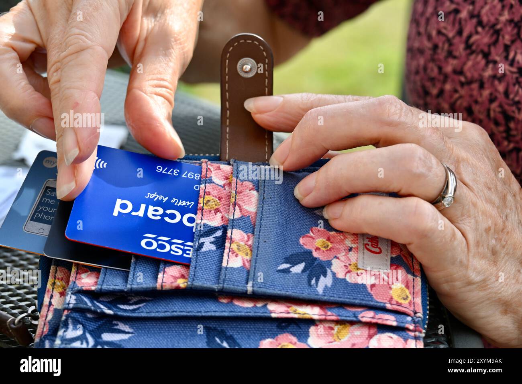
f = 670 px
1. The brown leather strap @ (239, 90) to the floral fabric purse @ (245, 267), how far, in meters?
approximately 0.112 meters
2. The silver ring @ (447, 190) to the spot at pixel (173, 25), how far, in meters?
approximately 0.209 meters
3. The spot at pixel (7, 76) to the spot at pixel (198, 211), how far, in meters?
approximately 0.146 meters
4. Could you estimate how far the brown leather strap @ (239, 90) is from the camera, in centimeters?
approximately 39.2 centimeters
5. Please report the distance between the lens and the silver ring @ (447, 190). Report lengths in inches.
approximately 13.8 inches
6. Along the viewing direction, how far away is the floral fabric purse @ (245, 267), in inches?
approximately 13.2 inches
